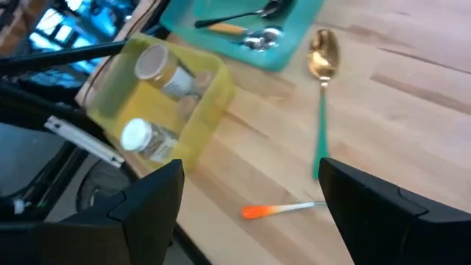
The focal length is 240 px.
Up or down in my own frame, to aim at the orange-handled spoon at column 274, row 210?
down
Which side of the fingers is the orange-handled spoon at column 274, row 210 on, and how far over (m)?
0.041m right
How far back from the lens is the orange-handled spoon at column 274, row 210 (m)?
around 0.306m
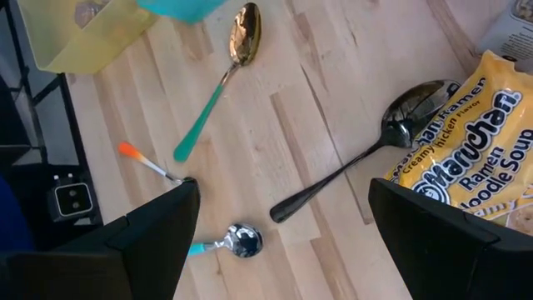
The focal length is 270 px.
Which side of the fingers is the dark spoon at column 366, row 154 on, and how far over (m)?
0.084m right
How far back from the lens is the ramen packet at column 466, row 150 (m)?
around 0.177m
